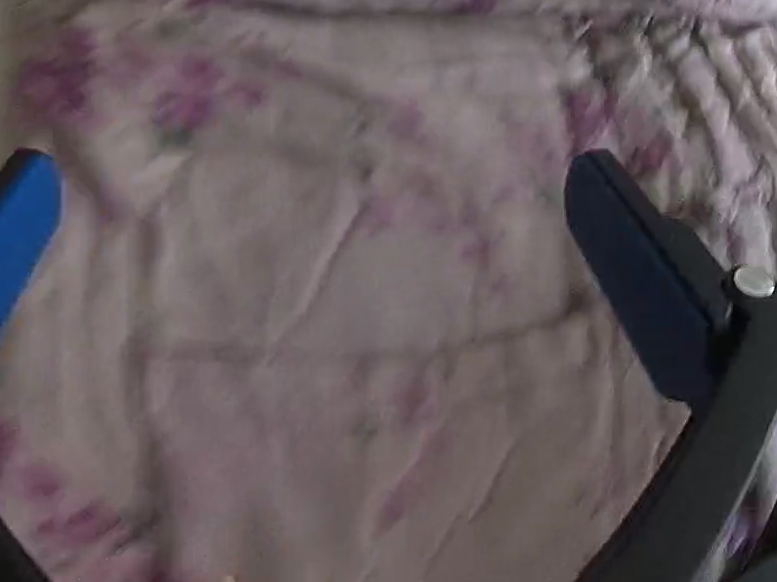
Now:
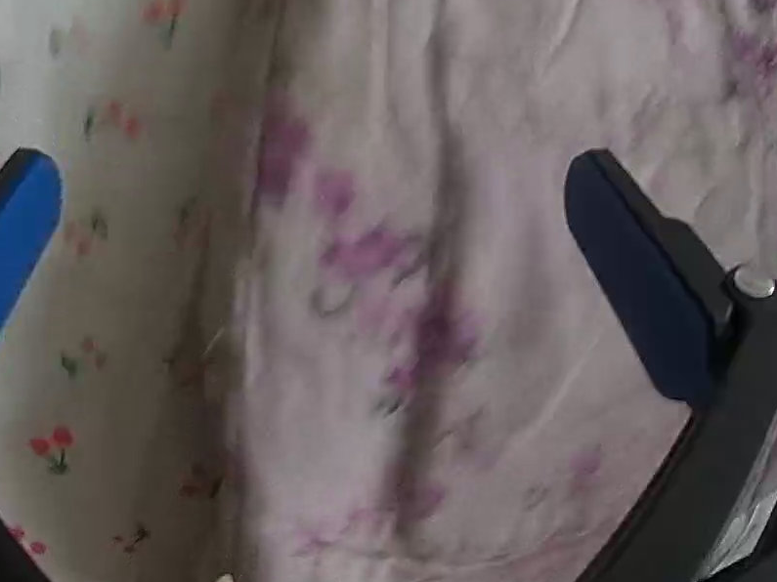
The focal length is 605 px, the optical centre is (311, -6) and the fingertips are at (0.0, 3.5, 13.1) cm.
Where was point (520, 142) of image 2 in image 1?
[238, 434]
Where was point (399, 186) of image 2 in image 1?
[104, 474]
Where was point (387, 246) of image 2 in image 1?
[100, 522]
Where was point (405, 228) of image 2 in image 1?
[114, 508]
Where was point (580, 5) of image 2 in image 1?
[335, 262]
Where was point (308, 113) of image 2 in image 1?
[13, 415]
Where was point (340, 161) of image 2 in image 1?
[47, 453]
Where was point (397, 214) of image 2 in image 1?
[106, 497]
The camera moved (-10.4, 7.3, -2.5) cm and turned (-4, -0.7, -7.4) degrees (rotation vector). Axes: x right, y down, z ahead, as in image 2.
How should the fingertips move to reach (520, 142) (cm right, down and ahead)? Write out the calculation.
In image 1: (238, 434)
Lens distortion: too large to triangulate
Depth by eye: about 18.3 cm
Right of the camera: about 6.8 cm
Down from the camera: about 4.8 cm
Offset = (right, down, depth) - fingertips = (6.8, 4.8, 18.3) - (0.0, 3.5, 13.1) = (6.8, 1.3, 5.2) cm
Would the fingertips close on that exact spot? no
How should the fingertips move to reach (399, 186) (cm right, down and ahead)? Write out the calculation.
In image 1: (104, 474)
Lens distortion: too large to triangulate
Depth by eye: about 16.5 cm
Right of the camera: about 2.5 cm
Down from the camera: about 5.5 cm
Offset = (right, down, depth) - fingertips = (2.5, 5.5, 16.5) - (0.0, 3.5, 13.1) = (2.5, 2.0, 3.4) cm
Would the fingertips close on that exact spot? no
